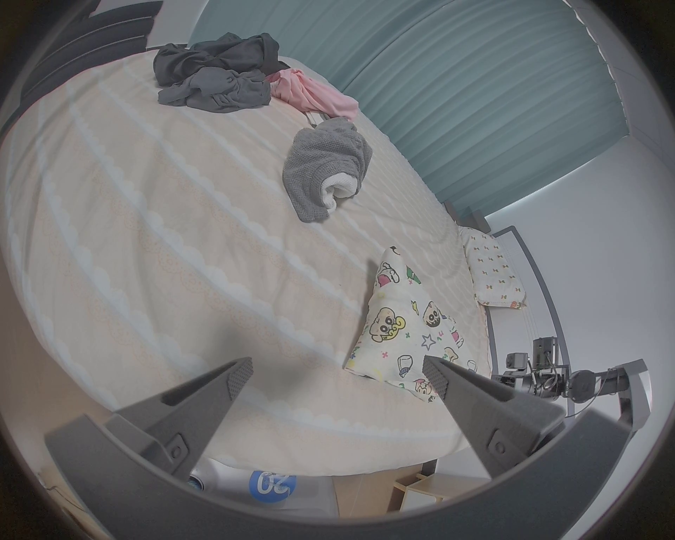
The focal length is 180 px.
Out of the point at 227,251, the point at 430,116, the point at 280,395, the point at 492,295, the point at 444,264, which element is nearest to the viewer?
the point at 280,395

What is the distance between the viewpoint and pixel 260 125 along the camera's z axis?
0.918ft

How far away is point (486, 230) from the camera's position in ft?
4.268

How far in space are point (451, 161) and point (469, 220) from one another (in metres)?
0.580

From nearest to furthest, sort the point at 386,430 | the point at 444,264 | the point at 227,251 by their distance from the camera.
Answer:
the point at 227,251
the point at 386,430
the point at 444,264

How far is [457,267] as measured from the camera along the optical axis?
29.98 inches

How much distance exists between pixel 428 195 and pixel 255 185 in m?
1.085

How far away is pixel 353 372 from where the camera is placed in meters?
0.206

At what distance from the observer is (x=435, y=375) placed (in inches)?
3.10

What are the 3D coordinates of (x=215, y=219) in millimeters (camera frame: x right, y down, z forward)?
(-133, -55, 173)

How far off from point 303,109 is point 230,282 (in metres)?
0.503

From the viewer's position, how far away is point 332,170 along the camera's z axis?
22.8 centimetres

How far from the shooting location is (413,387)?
0.777ft

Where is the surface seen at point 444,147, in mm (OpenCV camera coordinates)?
(852, -966, 1139)

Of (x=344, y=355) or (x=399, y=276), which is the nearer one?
(x=344, y=355)

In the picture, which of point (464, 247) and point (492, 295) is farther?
point (464, 247)

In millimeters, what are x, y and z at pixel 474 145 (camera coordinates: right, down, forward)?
(1082, -980, 1035)

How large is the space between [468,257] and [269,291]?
126.7cm

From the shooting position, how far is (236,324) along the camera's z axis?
15.2 cm

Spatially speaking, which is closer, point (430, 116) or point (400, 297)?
point (400, 297)

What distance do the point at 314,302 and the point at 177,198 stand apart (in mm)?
199

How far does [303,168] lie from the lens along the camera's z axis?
0.775ft

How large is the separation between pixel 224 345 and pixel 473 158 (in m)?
1.840
